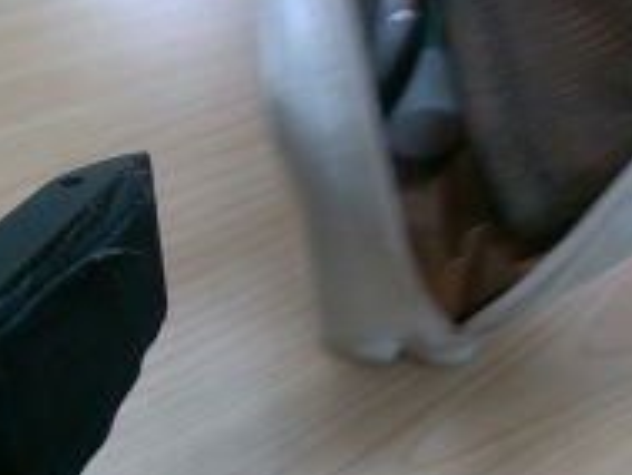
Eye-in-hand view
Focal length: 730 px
- Give me the range from the camera to the surface at 172,112. Give it in cm. Leave out the unit.
= 24.1
- How much distance separates the camera from the surface at 242,242 (cm)? Leave out the unit.
= 21.5
- how far away is the green-and-grey pen at 426,91 from the camera in this shot
Give it in cm. Leave out the unit.
= 20.6
